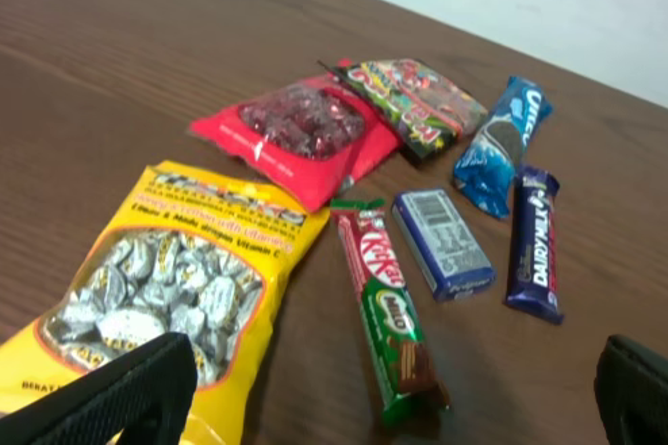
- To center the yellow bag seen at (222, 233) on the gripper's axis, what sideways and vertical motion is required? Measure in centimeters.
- 9.1 cm left / 4.7 cm down
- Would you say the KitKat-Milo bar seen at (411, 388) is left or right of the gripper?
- right
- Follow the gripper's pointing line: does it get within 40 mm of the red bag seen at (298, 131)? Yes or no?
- no
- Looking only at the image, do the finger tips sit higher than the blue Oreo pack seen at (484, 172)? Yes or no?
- no
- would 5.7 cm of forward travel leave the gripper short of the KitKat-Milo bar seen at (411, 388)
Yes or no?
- yes
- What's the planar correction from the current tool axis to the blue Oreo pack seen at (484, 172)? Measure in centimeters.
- 6.7 cm right / 5.0 cm down
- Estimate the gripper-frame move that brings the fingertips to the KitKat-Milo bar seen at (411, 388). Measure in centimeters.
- 1.0 cm right / 10.3 cm down / 8.1 cm forward
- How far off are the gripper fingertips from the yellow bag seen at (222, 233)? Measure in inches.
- 6.6 in
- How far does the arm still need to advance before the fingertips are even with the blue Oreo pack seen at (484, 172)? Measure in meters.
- 0.227 m
